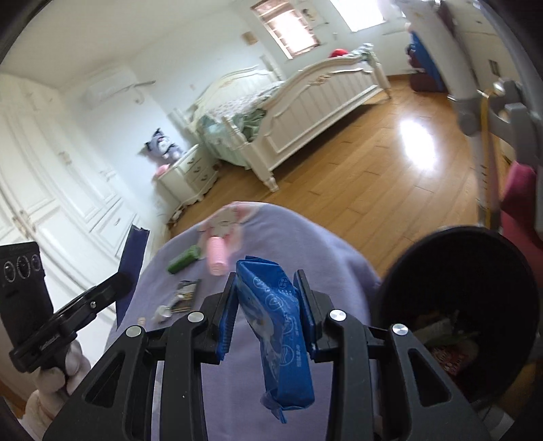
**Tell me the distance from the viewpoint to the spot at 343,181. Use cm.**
About 120.1 centimeters from the camera.

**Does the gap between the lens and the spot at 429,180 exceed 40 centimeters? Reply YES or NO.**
YES

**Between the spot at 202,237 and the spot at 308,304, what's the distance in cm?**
I'd say 32.4 centimeters.

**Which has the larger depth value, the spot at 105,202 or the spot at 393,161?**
The spot at 105,202 lies farther out.

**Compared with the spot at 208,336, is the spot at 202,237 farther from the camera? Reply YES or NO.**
YES

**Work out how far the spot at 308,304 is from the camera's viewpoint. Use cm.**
Its depth is about 8.8 centimeters.

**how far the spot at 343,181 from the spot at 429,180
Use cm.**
53.5 centimeters or so.

